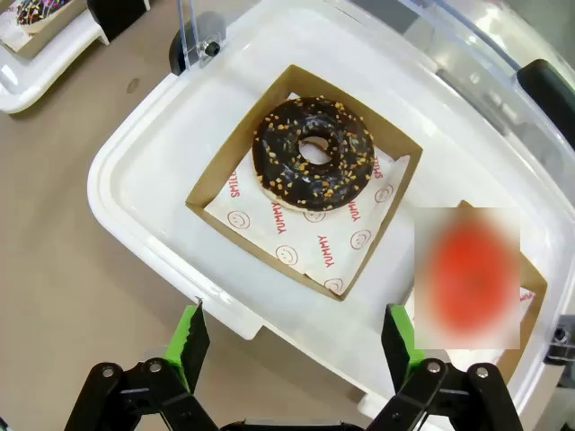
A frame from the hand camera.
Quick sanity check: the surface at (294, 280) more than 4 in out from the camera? yes
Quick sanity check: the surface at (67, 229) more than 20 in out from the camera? no
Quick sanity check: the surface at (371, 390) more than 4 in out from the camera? yes
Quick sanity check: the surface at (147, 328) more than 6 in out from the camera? yes
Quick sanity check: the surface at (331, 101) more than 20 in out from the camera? no
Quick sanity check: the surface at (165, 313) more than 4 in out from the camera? yes
